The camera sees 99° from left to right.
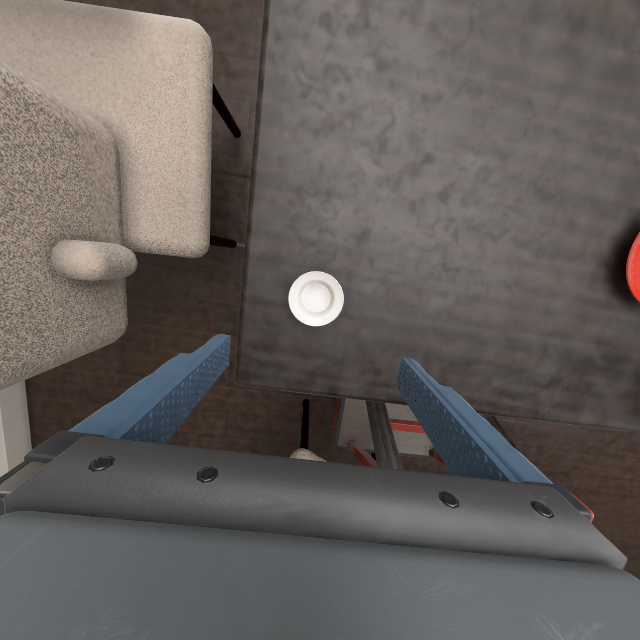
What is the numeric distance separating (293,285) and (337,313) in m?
0.094

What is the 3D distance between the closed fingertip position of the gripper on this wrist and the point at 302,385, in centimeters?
36.1

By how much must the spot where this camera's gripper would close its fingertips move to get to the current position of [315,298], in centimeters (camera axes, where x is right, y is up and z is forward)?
(-0.5, 7.2, 30.1)

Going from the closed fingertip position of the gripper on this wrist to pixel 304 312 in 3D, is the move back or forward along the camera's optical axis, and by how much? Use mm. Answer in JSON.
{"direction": "forward", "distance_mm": 294}

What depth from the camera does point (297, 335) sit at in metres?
0.527

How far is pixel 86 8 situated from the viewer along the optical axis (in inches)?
24.31

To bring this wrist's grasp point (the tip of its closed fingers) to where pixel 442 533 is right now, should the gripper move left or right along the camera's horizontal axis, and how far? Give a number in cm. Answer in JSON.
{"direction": "right", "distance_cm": 2.9}

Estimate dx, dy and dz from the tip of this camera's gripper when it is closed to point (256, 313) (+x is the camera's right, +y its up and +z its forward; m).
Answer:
(-0.118, 0.044, 0.309)

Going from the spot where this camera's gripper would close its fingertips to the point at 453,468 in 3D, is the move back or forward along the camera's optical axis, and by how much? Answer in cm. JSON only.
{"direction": "back", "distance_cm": 8.2}

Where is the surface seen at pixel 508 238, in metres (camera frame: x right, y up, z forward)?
(0.346, 0.149, 0.496)

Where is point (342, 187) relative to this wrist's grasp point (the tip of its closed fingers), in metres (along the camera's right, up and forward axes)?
(0.042, 0.261, 0.264)

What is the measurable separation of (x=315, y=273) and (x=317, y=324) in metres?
0.093

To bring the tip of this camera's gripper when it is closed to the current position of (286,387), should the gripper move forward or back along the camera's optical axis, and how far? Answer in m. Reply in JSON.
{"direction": "forward", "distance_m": 0.345}

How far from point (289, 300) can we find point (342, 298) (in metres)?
0.096

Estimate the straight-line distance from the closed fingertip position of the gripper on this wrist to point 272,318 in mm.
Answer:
326

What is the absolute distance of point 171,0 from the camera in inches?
39.62

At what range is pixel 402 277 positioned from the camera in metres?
0.507

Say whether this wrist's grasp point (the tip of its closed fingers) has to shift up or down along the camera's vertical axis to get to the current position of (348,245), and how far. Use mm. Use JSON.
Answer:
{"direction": "up", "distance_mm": 167}

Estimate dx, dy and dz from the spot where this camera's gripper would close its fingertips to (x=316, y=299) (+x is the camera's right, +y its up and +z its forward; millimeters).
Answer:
(-3, 70, 301)

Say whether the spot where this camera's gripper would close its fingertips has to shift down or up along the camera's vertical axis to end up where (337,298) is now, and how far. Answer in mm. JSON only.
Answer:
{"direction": "up", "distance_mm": 70}
